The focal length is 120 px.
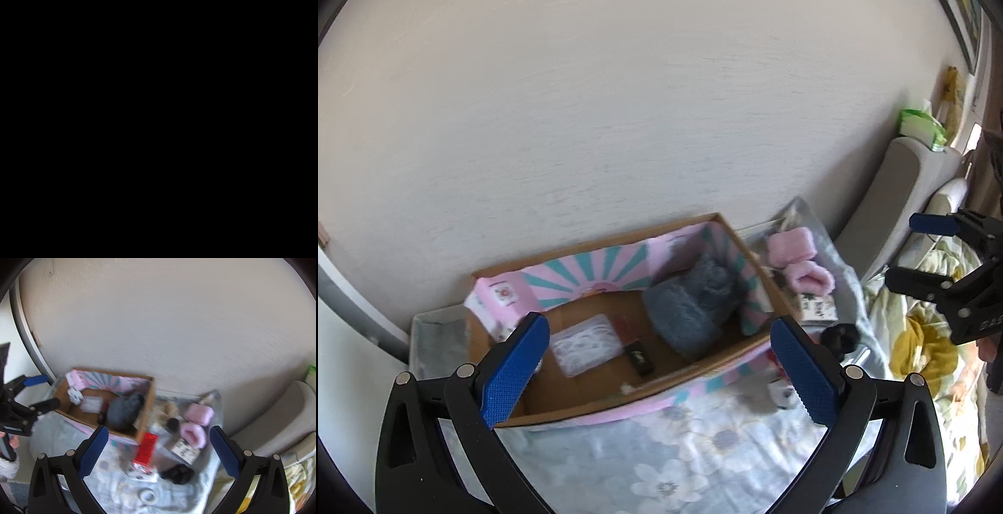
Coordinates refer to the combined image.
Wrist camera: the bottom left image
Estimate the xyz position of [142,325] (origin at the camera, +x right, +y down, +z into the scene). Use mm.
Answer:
(-29, -134, 216)

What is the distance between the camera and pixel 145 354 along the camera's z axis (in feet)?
0.88

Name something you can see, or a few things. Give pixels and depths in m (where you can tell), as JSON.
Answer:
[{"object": "labelled carton", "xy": [186, 450], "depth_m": 0.264}, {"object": "dark round cap", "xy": [173, 423], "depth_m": 0.303}, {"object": "tape roll", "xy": [147, 495]}, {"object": "red box", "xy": [147, 448], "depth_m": 0.247}]

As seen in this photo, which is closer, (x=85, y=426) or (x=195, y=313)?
(x=195, y=313)

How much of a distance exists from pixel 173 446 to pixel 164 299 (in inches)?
13.12

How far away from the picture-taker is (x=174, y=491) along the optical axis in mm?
215

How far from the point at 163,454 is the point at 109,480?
0.16 metres

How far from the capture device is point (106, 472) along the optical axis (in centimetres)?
23.9

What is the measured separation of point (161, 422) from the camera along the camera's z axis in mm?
335

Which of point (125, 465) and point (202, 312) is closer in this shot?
point (202, 312)

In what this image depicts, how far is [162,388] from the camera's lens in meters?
0.35

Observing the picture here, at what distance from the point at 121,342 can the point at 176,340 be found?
122 mm

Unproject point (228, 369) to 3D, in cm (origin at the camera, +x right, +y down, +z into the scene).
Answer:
(16.0, -5.0, 23.4)

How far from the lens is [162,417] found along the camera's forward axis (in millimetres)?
345

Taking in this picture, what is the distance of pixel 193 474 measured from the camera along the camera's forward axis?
22.4 cm

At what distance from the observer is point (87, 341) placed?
0.818ft

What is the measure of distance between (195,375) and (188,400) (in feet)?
0.33
